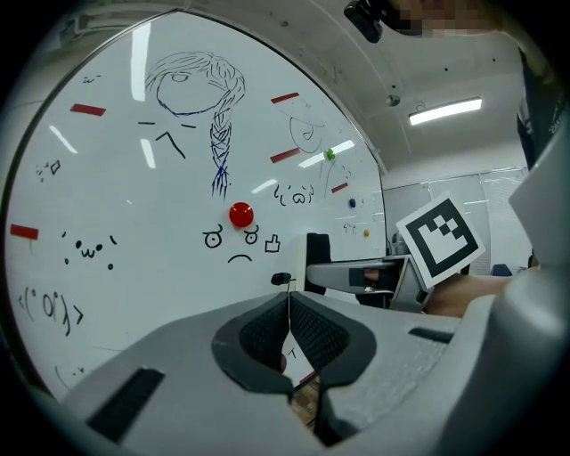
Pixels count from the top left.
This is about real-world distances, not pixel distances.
> How far is the point at (225, 210) from the point at (316, 160)?
22.4cm.
> Could you estimate how far the point at (335, 235) is from the camera?
29.5cm.
> Which lies at a shorter distance from the camera: the point at (333, 116) or the point at (178, 166)?
The point at (178, 166).
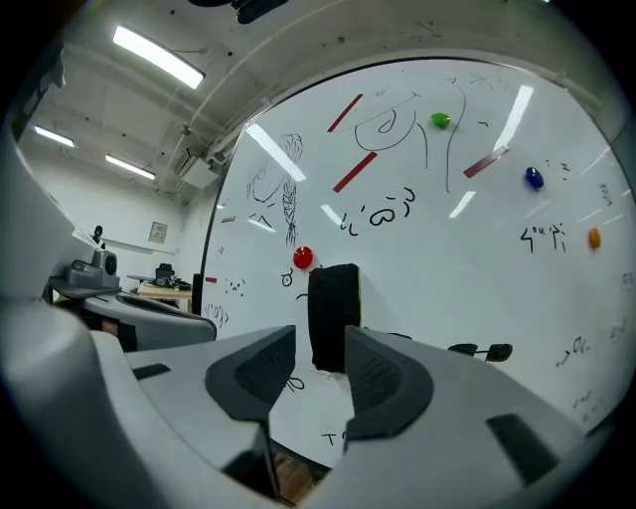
> How far is the point at (197, 188) from the point at (314, 113)?
484.1cm.
> Could you estimate how far the point at (369, 171) is from the camera?
18.1cm.
> Which lies at a shorter distance from the camera: the point at (197, 188) or the point at (314, 113)?
The point at (314, 113).
